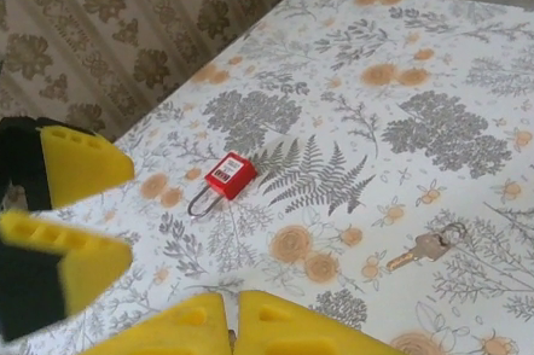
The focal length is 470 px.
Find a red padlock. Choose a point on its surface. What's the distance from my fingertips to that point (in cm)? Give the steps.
Where the fingertips would meet: at (230, 315), depth ≈ 9.3 cm
Red padlock: at (233, 173), depth ≈ 51.8 cm
Forward = object depth - fingertip depth = 51.8 - 9.3 = 42.5 cm
Right of the fingertips ≈ 0.9 cm
Down from the fingertips ≈ 0.5 cm
Distance = √(forward² + right² + down²) = √(42.5² + 0.9² + 0.5²) = 42.5 cm
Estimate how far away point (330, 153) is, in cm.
50.5
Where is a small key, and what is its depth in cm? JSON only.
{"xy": [431, 245], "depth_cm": 38.4}
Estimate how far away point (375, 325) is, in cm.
36.1
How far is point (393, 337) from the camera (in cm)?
34.9
